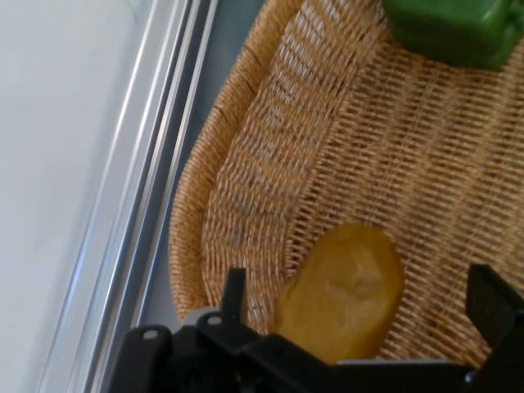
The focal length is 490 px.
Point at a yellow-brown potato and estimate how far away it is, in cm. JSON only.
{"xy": [348, 282], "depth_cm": 25.7}
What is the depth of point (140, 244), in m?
0.447
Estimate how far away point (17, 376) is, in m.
0.421
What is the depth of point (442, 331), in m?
0.272
